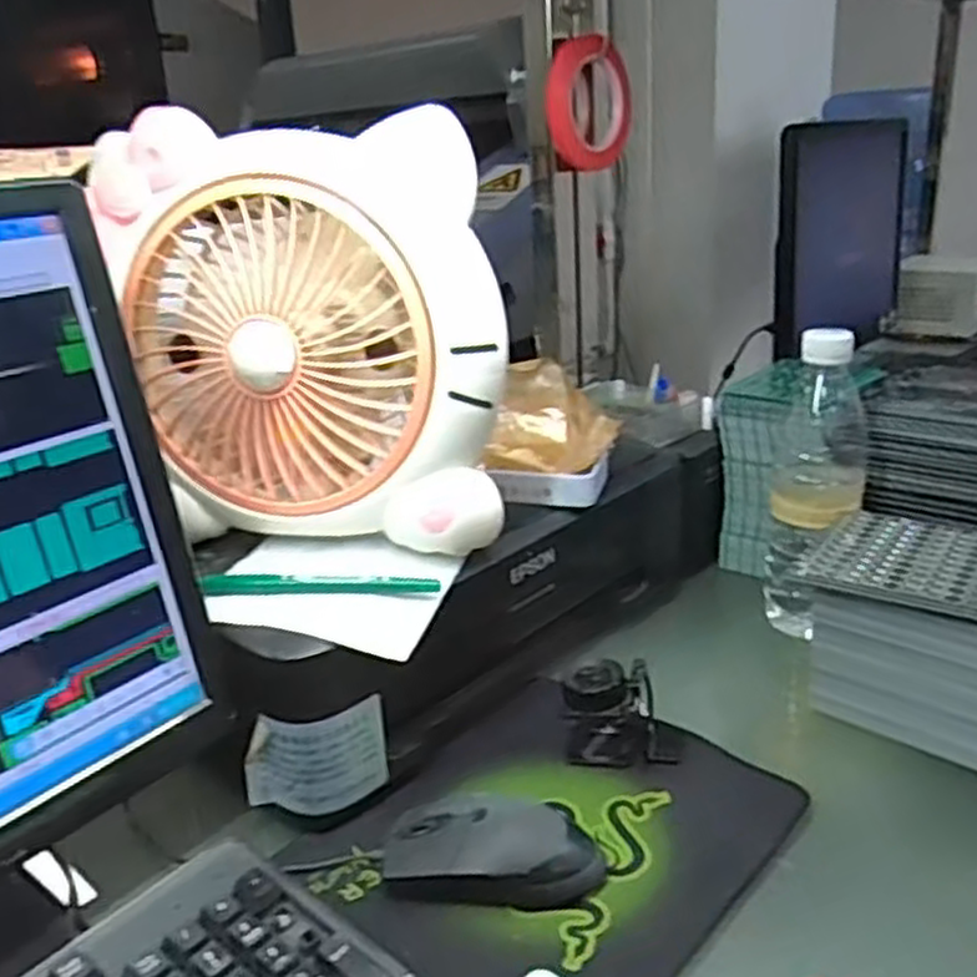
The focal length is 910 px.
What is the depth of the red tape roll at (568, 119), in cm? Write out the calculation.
Endpoints: (588, 33), (588, 172)
Actual span ≈ 12.9 cm
Apparent span = 172 - 33 = 139 px
Depth = focal length * actual span / apparent span = 910 * 12.9 / 139 = 84.5 cm
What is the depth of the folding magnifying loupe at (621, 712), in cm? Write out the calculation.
Endpoints: (567, 742), (681, 742)
Actual span ≈ 7.0 cm
Apparent span = 681 - 567 = 114 px
Depth = focal length * actual span / apparent span = 910 * 7.0 / 114 = 55.9 cm
